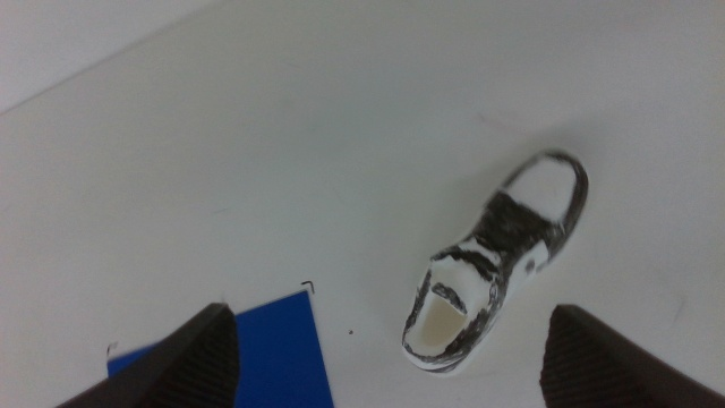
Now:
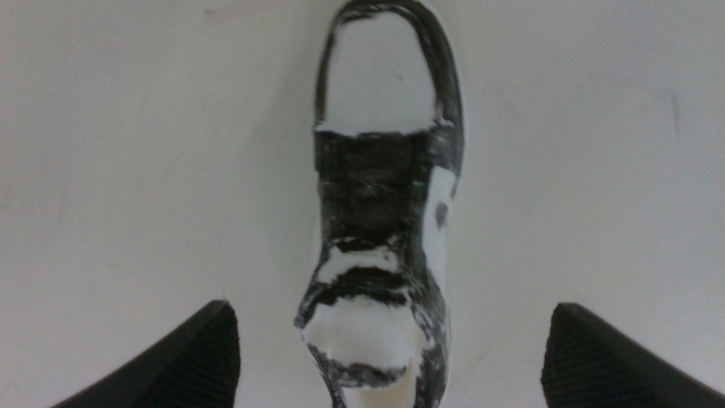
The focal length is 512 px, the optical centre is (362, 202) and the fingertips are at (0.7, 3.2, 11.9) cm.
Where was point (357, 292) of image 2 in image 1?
[471, 262]
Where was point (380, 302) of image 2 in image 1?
[479, 272]
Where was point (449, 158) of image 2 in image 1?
[552, 244]
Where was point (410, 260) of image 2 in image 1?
[505, 267]
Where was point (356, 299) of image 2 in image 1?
[469, 264]
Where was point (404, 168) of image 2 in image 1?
[530, 229]
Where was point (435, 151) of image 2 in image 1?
[549, 235]
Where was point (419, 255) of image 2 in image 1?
[510, 269]
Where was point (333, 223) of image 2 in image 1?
[480, 229]
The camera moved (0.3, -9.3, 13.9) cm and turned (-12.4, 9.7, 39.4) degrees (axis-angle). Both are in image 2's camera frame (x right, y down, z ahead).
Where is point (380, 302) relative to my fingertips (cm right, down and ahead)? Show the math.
Match in image 1: (479, 272)
Lens distortion: small
With the camera's turn undone = (479, 272) rotated by (12.4, -9.7, -39.4) degrees = (378, 108)
Parallax in y = 108 - 302 = -194 px
Pixels from centre = 108 - 202 = -94 px
Depth = (focal length · move down - pixels from centre · move ahead) / parallax = (512 · (-9.3) - (-94) · 13.9) / (-194) = (-4761.6 - (-1306.6)) / (-194) = -3455 / (-194) = 17.8 cm
Right of the camera = (x - centre x) · depth / focal length = (380 - 362) · 17.8 / 512 = 0.6 cm
Down from the camera = (y - centre y) · depth / focal length = (302 - 202) · 17.8 / 512 = 3.5 cm
From the fingertips = (right, down, depth) - fingertips = (0.6, 3.5, 17.8) - (0.7, 3.2, 11.9) = (-0.1, 0.3, 5.9) cm
Between the fingers? no
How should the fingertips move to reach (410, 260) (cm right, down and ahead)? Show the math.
Match in image 1: (505, 267)
Lens distortion: small
With the camera's turn undone = (505, 267) rotated by (12.4, -9.7, -39.4) degrees = (394, 88)
Parallax in y = 88 - 260 = -172 px
Pixels from centre = 88 - 202 = -114 px
Depth = (focal length · move down - pixels from centre · move ahead) / parallax = (512 · (-9.3) - (-114) · 13.9) / (-172) = (-4761.6 - (-1584.6)) / (-172) = -3177 / (-172) = 18.5 cm
Right of the camera = (x - centre x) · depth / focal length = (410 - 362) · 18.5 / 512 = 1.7 cm
Down from the camera = (y - centre y) · depth / focal length = (260 - 202) · 18.5 / 512 = 2.1 cm
From the fingertips = (right, down, depth) - fingertips = (1.7, 2.1, 18.5) - (0.7, 3.2, 11.9) = (1.0, -1.1, 6.6) cm
Between the fingers? no
